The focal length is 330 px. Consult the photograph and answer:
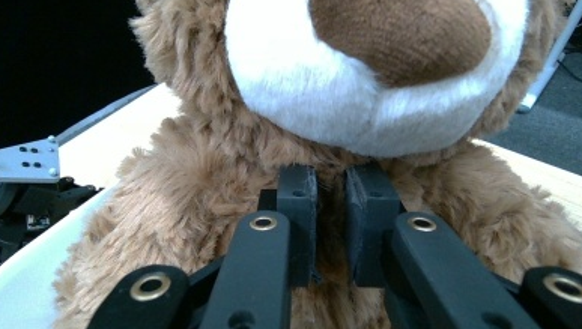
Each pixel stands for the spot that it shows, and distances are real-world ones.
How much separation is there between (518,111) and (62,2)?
65.65 inches

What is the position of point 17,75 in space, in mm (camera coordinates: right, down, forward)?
(-865, -281, 1041)

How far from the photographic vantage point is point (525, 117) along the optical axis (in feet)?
4.113

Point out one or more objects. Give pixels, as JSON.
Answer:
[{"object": "brown teddy bear", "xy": [205, 208]}]

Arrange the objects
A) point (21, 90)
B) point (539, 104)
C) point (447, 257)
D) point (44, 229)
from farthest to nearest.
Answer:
point (539, 104) > point (21, 90) > point (44, 229) > point (447, 257)

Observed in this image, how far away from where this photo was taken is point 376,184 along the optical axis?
0.086m

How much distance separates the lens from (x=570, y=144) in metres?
1.140

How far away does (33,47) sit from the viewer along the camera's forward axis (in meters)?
1.029

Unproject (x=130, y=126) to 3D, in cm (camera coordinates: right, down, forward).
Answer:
(-23.3, -5.5, 47.7)

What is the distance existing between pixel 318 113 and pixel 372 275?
44mm

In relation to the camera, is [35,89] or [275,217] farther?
[35,89]

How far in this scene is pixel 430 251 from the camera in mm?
67

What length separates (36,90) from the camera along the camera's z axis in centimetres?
110.2

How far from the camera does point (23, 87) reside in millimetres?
1069

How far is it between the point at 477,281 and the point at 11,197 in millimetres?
305

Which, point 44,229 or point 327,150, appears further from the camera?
point 44,229

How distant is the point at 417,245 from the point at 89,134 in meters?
0.522

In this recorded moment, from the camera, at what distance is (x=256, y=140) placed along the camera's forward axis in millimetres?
100
